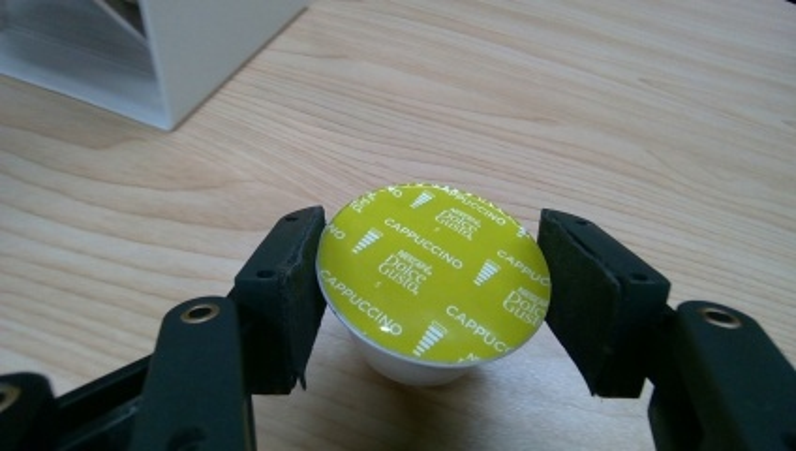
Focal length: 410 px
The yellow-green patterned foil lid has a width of 0.051 meters.
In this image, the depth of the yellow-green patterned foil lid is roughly 0.084 meters.
